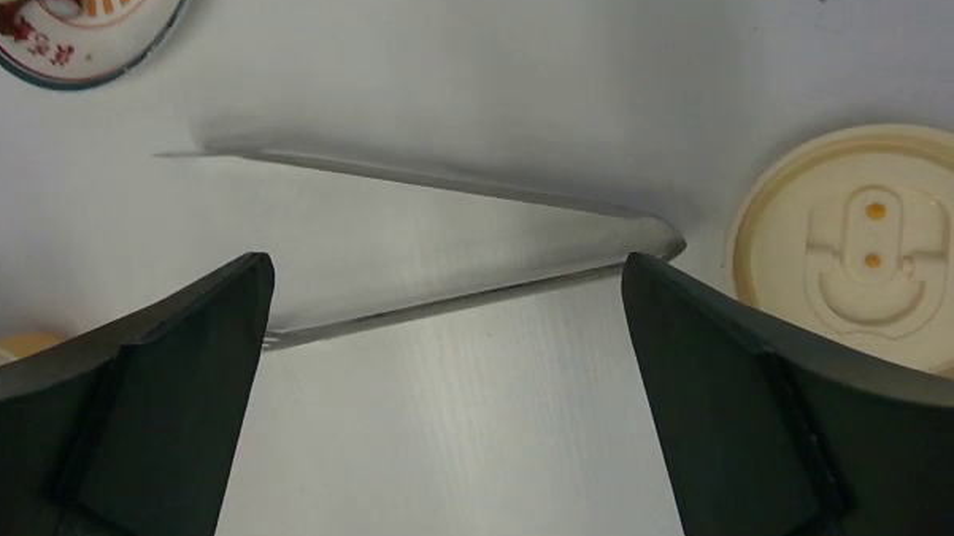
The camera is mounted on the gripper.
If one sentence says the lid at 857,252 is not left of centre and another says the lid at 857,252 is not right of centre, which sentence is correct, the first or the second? the first
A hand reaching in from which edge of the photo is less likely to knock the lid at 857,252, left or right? left
